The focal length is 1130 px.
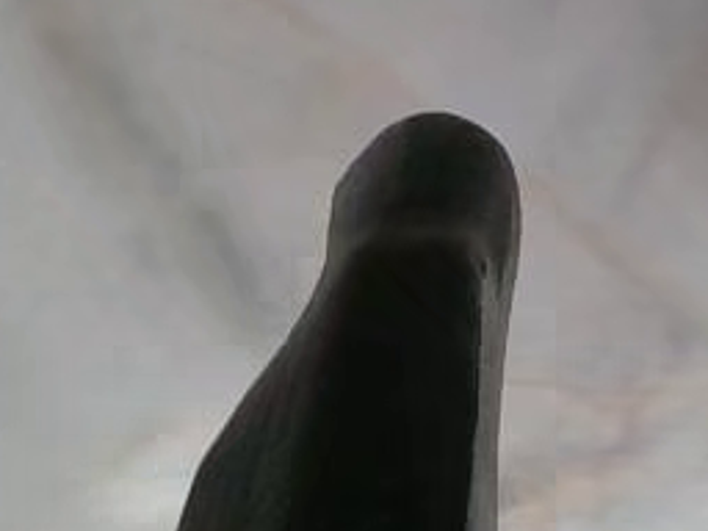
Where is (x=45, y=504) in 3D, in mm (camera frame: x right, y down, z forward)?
(-181, 141, 750)

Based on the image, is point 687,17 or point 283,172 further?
point 283,172

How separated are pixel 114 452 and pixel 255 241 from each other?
0.160 meters

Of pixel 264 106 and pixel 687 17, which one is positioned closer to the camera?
pixel 687 17

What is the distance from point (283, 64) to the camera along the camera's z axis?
637 mm

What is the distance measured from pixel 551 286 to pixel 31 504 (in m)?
0.351

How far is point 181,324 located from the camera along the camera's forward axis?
693 millimetres

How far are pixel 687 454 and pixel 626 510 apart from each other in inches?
1.87

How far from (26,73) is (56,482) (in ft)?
0.811

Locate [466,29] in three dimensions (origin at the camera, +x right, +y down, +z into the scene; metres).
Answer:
(0.060, -0.128, 0.602)

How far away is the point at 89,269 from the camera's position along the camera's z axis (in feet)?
2.303

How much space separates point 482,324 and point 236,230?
0.598 meters

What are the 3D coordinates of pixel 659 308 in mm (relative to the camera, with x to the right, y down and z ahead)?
(166, 24, 606)

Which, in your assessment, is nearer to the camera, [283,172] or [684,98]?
[684,98]

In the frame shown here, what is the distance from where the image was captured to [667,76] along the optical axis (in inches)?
22.70

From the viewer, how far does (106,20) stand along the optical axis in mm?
663

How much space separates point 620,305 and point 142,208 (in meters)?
0.280

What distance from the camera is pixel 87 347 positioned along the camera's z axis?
28.12 inches

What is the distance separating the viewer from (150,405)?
2.332 ft

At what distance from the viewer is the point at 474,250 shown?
0.265ft

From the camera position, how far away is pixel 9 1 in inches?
26.70
